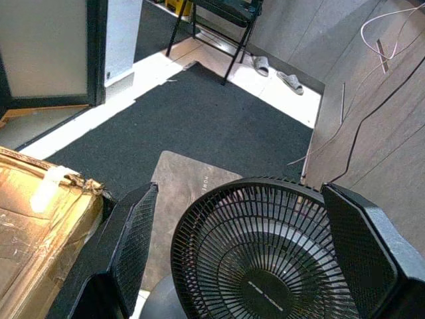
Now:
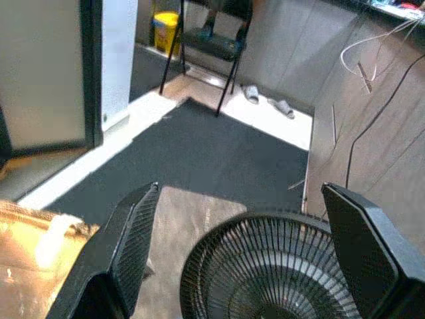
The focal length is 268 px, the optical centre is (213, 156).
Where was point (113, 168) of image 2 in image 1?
[114, 127]
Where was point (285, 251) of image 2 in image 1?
[280, 220]
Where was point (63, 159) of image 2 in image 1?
[63, 114]
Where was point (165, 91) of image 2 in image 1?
[172, 53]
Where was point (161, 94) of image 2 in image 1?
[167, 55]
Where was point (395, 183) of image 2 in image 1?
[397, 166]
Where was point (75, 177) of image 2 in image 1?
[75, 132]
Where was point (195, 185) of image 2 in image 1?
[195, 151]
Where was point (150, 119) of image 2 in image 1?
[155, 81]
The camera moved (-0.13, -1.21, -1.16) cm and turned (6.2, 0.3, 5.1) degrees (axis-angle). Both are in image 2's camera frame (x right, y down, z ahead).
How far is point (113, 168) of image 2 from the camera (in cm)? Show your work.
Match in image 1: (114, 127)
Lens distortion: small
With the camera's turn undone = (114, 127) rotated by (-6.2, -0.3, -5.1) degrees = (112, 165)
Parallax in y = 165 - 168 = -3 px, too small to triangulate
Estimated depth: about 106.1 cm
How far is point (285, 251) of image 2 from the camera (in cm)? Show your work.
Match in image 1: (280, 220)
Lens distortion: small
With the camera's turn undone = (280, 220) rotated by (-6.2, -0.3, -5.1) degrees = (287, 245)
Parallax in y = 245 - 251 = -6 px, too small to triangulate
Estimated depth: about 36.3 cm
